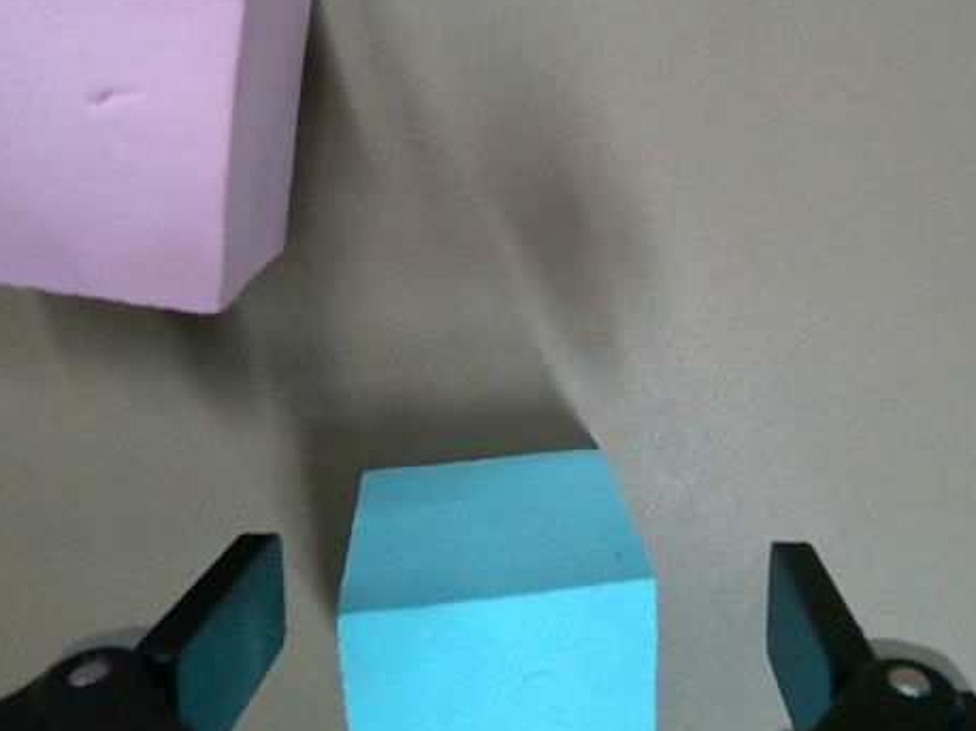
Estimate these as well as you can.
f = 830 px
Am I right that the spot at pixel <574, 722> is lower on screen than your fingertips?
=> yes
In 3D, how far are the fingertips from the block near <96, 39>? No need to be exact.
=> 12 cm
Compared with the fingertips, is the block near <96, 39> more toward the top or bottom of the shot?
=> top
